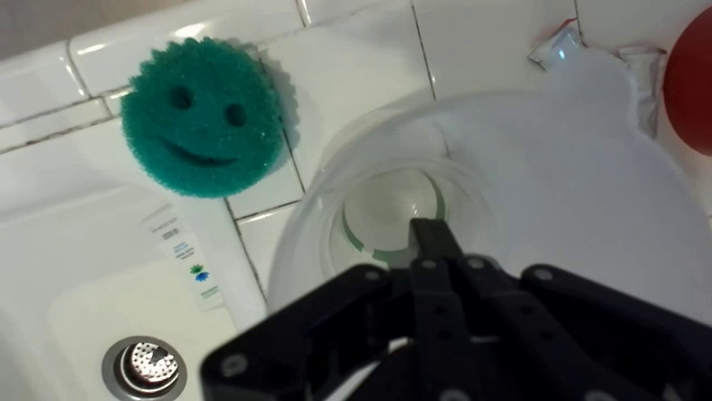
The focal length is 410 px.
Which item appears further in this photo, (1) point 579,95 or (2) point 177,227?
(2) point 177,227

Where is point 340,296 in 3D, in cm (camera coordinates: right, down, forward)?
(-0.5, 2.6, 11.0)

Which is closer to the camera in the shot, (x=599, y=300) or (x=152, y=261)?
(x=599, y=300)

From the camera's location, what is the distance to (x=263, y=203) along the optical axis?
304mm

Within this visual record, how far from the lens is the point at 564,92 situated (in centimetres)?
29.4

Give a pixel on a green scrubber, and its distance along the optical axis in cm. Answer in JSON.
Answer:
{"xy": [203, 120], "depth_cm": 25.1}

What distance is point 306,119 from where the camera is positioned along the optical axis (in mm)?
292

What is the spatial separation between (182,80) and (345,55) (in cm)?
10.7

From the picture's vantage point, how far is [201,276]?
1.521 feet

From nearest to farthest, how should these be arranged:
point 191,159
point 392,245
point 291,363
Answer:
1. point 291,363
2. point 191,159
3. point 392,245

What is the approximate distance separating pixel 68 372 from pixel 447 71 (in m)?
0.604

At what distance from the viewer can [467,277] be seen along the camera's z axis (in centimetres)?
12.1

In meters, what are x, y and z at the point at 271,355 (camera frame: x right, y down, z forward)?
(-0.019, 0.034, 0.089)

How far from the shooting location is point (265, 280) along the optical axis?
12.54 inches

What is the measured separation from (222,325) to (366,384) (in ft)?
1.630

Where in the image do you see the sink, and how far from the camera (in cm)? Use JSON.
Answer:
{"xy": [84, 289], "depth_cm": 51.3}

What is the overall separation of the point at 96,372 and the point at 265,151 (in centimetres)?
48.6

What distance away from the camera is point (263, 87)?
0.820ft

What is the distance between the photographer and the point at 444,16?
281mm
